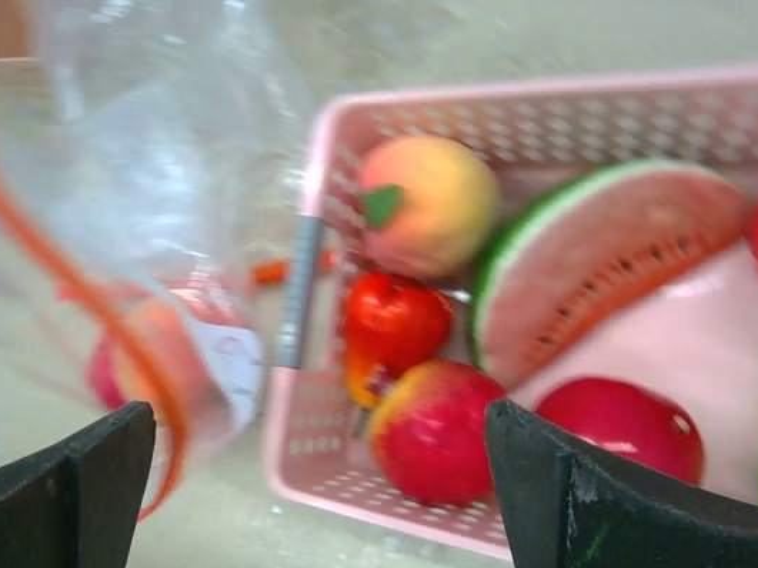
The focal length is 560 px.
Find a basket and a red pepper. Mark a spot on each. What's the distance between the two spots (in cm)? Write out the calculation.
Basket: at (299, 428), depth ≈ 30.0 cm
Red pepper: at (396, 321), depth ≈ 28.9 cm
Offset across the image ≈ 7.6 cm
Depth offset = 30.0 - 28.9 = 1.1 cm
Total distance = √(offset across the image² + depth offset²) = √(7.6² + 1.1²) = 7.7 cm
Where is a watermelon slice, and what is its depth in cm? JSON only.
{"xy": [613, 264], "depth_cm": 26.8}
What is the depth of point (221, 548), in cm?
38.9
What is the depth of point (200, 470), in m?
0.40
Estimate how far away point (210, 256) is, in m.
0.42
